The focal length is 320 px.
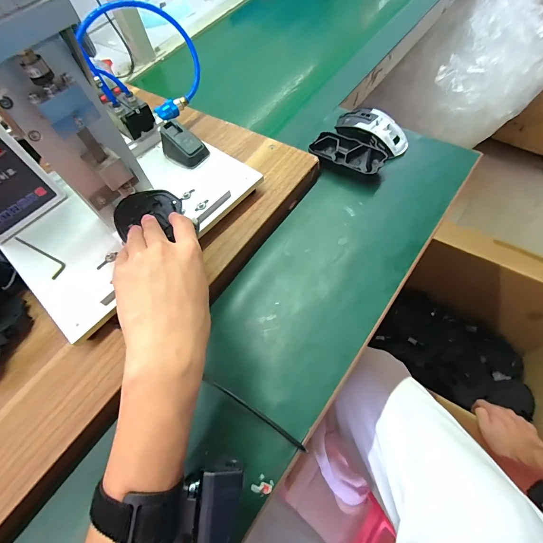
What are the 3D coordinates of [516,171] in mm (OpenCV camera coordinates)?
(1084, -442, 1398)

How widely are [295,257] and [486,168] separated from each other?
145.1 centimetres

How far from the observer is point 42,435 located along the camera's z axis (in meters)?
0.322

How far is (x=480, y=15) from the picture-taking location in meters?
0.881

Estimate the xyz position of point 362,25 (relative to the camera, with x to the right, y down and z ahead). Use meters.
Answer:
(0.314, -0.846, 1.088)

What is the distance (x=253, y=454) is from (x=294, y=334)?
129 millimetres

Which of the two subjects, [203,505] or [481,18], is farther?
[481,18]

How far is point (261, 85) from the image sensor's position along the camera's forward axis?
112.6 cm

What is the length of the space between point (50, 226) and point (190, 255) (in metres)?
0.284

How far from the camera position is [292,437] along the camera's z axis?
0.310m

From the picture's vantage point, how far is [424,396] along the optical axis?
0.453 metres

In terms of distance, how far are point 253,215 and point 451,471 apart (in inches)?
16.09

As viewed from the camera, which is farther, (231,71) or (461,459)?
(231,71)

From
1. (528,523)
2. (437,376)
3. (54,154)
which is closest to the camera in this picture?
(54,154)

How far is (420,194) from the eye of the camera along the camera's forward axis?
0.458 m

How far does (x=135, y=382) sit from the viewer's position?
22.5 cm

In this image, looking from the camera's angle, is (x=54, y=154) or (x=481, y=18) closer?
(x=54, y=154)

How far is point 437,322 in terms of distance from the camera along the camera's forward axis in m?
0.975

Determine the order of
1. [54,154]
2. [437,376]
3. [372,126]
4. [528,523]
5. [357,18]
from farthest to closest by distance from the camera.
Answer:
1. [357,18]
2. [437,376]
3. [372,126]
4. [528,523]
5. [54,154]

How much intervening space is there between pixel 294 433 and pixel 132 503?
6.18 inches

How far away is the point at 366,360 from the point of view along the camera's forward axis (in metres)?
0.499

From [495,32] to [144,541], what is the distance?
1251 mm

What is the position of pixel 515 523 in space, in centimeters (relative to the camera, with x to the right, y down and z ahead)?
(27.2, 28.1, 35.3)
